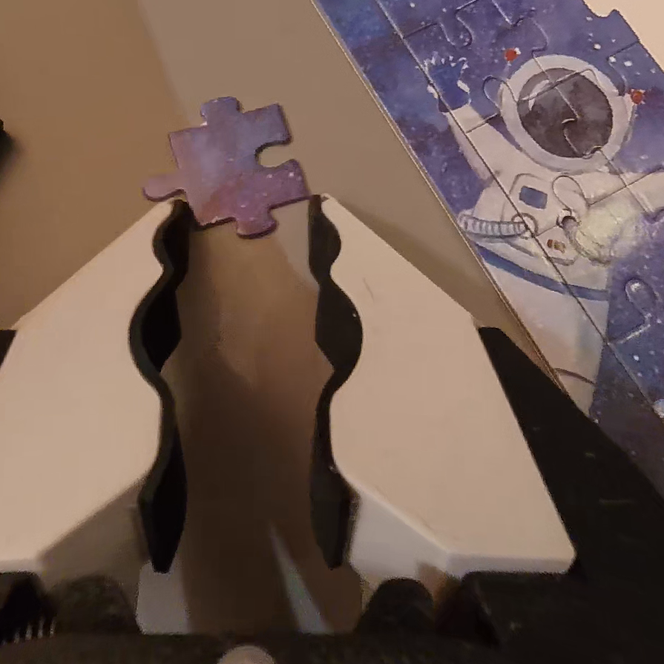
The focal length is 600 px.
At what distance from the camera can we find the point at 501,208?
155 millimetres

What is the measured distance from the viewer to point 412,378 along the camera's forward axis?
0.09m

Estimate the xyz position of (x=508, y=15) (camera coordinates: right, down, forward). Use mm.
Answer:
(47, -86, 162)

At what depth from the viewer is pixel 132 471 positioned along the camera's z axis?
0.236 ft

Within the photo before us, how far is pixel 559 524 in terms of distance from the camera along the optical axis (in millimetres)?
73

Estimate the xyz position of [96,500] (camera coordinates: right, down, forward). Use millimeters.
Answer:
(-28, 19, 68)

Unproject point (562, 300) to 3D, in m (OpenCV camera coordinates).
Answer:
(0.055, -0.009, 0.154)

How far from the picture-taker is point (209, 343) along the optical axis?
144 mm

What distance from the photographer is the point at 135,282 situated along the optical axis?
102mm

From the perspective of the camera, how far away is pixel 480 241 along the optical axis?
0.504 feet

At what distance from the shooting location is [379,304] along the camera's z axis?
0.10 m

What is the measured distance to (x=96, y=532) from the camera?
66 mm
